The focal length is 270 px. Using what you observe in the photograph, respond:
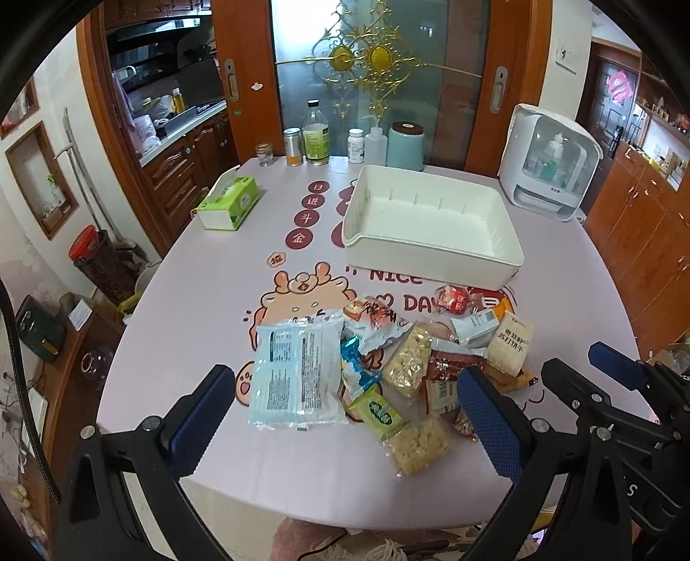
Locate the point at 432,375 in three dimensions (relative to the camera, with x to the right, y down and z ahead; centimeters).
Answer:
(10.8, 10.1, 29.9)

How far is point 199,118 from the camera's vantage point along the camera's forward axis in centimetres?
128.9

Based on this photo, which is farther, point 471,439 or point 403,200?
point 403,200

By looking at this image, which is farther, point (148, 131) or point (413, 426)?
point (148, 131)

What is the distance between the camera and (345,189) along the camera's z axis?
0.630 m

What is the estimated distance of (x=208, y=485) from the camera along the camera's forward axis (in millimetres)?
249

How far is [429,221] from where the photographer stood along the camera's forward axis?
550mm

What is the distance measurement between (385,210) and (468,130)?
43.2 cm

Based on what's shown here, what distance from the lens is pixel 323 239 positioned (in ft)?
1.690

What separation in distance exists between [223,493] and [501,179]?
0.953 m

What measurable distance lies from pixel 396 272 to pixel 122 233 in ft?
5.099

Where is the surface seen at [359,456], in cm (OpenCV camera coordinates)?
(2.0, 20.4, 28.5)

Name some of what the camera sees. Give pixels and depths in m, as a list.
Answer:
- empty white bin (431,225): 0.542 m
- white appliance (552,164): 0.483 m
- teal canister (406,145): 0.610 m
- green tissue box (231,203): 0.499 m
- large pale blue pack (298,371): 0.323 m

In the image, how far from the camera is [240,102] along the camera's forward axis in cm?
64.1

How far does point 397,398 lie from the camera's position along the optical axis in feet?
1.084

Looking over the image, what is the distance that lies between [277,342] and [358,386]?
123 millimetres

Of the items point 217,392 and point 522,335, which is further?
point 522,335

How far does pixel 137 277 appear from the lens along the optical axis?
1182 mm
